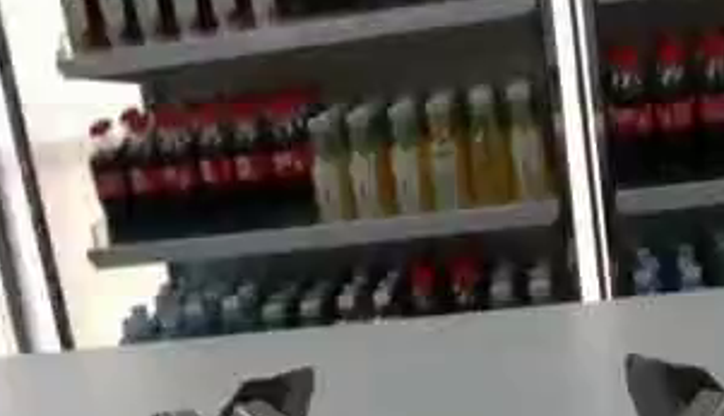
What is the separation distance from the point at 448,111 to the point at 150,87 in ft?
2.550

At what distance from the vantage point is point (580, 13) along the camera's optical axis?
3.869 ft

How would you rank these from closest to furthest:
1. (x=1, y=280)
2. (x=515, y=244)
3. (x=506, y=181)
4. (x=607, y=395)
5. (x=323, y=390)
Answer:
(x=607, y=395) < (x=323, y=390) < (x=506, y=181) < (x=515, y=244) < (x=1, y=280)

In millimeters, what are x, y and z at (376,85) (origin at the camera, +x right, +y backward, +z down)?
(36, -1718, -262)

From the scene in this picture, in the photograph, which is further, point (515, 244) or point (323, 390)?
point (515, 244)

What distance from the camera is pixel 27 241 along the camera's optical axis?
233.9cm

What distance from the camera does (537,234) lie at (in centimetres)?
153.1

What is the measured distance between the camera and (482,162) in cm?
137.9

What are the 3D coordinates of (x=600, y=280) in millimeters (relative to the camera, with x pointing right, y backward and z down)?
(384, -1246, 116)

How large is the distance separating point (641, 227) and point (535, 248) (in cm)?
20.6

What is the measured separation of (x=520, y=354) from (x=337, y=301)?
3.274 ft

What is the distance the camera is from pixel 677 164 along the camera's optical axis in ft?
4.315

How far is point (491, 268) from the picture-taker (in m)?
1.498

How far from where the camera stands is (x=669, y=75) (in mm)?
1291

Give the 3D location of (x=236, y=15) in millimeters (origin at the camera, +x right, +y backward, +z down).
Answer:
(-221, -1484, -348)

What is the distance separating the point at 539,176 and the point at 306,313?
0.494m

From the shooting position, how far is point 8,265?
2335 mm

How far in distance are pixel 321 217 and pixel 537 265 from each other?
416 millimetres

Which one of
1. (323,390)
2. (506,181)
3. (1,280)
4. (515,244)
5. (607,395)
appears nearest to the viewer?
(607,395)

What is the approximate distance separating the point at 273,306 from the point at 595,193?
25.15 inches

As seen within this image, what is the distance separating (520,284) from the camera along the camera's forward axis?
1434 mm

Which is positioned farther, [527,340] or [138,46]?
[138,46]

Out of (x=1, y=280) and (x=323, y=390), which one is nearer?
(x=323, y=390)
